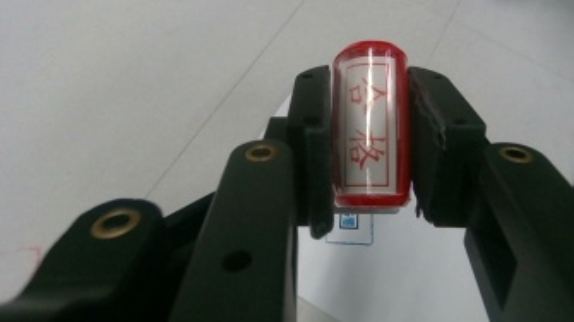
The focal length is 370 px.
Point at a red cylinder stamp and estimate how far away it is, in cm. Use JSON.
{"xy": [369, 134], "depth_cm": 10.3}
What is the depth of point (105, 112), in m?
0.20
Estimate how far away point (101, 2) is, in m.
0.23
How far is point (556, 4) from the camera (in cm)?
28.4
